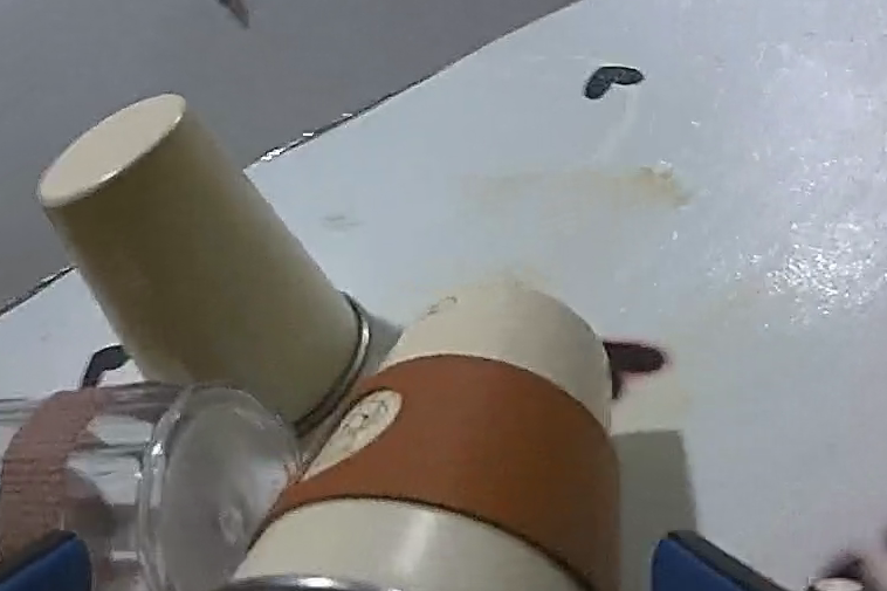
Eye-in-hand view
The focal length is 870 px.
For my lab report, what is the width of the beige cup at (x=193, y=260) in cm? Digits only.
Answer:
6.3
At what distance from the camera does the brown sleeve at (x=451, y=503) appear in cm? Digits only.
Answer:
13.6
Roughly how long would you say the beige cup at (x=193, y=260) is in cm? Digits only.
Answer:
12.0
